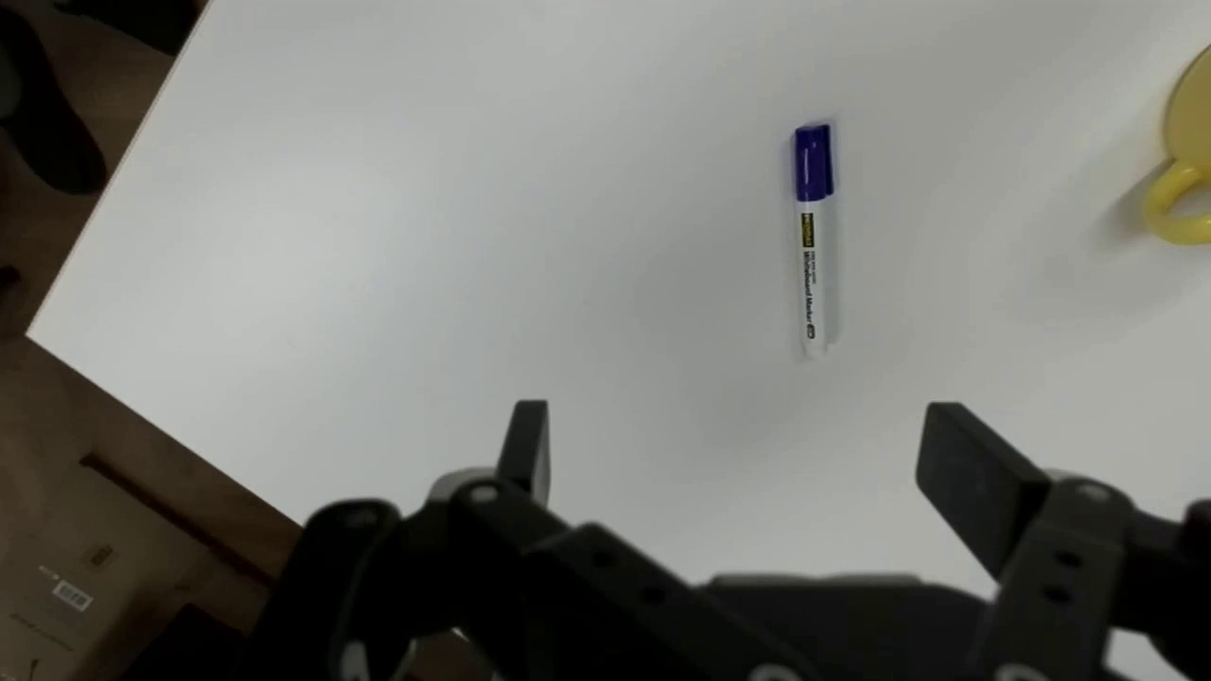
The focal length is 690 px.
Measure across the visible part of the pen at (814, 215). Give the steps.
True span: about 13.6 cm
Endpoints: (813, 126), (817, 357)
Span in the image = sqrt((817 - 813)^2 + (357 - 126)^2) = 231 px
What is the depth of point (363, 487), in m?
0.501
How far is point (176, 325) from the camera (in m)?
0.458
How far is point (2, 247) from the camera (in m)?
1.310
